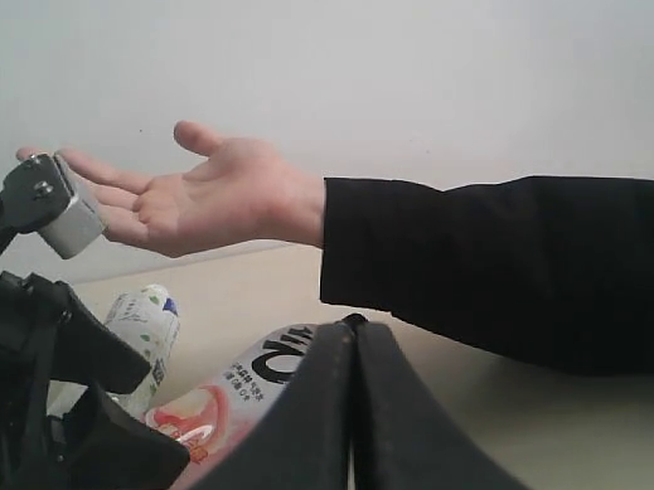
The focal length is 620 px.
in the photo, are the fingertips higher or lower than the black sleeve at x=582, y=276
Lower

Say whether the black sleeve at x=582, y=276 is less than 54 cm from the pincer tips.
Yes

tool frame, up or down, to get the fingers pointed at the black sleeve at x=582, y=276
Down

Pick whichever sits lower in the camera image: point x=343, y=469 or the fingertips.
Point x=343, y=469

